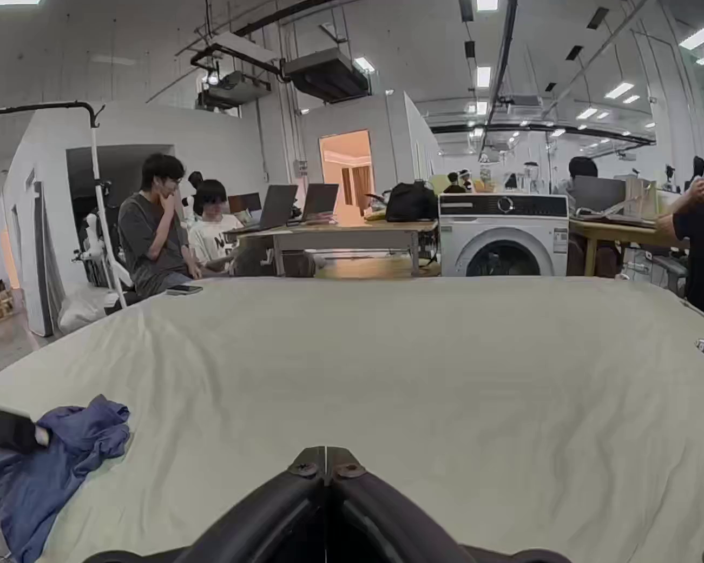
Seen from the camera, which is farther off, the point at (324,190) or the point at (295,425)? -> Probably the point at (324,190).
Looking at this photo, would you say the point at (323,196) is nearer to the camera than the point at (504,410)? (Y/N) -> N.
Looking at this photo, what's the depth of the point at (323,239) (cm)? Round it. -> Roughly 135 cm from the viewpoint.
Okay, the point at (579,448) versus the point at (483,372): which one's closer to the camera? -> The point at (579,448), by the look of it.
If I drew a straight line from the point at (295,425) to the point at (579,448), how long would it be (cm)? Round it. -> It's about 34 cm.
Measure how far the point at (483,372) and the point at (323,196) are from each other. Use cm. Round it. -> It's about 138 cm.
